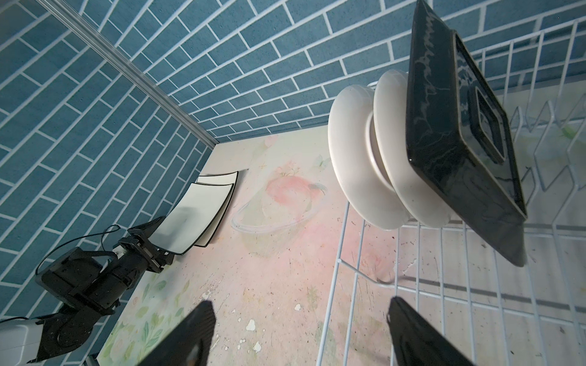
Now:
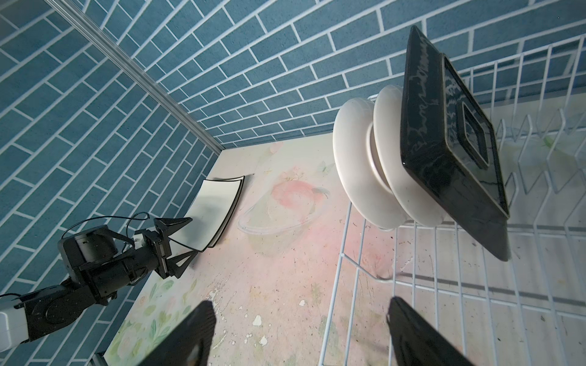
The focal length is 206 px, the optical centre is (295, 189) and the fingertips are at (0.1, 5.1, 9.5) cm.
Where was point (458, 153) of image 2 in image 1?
[472, 145]
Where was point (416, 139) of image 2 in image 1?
[424, 130]
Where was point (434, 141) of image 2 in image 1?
[445, 132]
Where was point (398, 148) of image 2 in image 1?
[403, 140]
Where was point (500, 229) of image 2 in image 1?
[514, 230]
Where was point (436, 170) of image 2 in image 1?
[446, 165]
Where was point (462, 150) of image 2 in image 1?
[476, 142]
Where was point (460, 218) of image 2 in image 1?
[469, 217]
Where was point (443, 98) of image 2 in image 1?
[455, 82]
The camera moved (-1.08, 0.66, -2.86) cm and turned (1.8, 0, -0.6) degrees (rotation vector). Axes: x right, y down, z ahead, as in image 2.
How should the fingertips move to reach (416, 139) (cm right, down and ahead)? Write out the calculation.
In image 1: (424, 130)
Lens distortion: small
Corrected for the turn = (424, 130) rotated by (-1.8, 0, 0.6) degrees = (423, 138)
Parallax in x = 423 - 416 = 7 px, too small to triangulate
Estimated depth ≈ 17.7 cm
Right of the camera ≈ 10.4 cm
Down from the camera ≈ -4.0 cm
From the fingertips = (right, down, depth) - fingertips = (10.4, -4.0, 17.7) - (0.1, 5.1, 9.5) = (10.3, -9.1, 8.2) cm
Between the fingers? no
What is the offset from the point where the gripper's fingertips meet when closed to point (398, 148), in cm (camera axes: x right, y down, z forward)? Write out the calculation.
In image 1: (403, 140)
Lens distortion: small
Corrected for the turn = (403, 140) rotated by (-1.8, 0, 0.6) degrees = (403, 148)
Parallax in x = 403 - 398 = 5 px, too small to triangulate
Estimated depth ≈ 24.7 cm
Right of the camera ≈ 12.3 cm
Down from the camera ≈ -4.6 cm
From the fingertips = (right, down, depth) - fingertips = (12.3, -4.6, 24.7) - (0.1, 5.1, 9.5) = (12.2, -9.7, 15.2) cm
Between the fingers? no
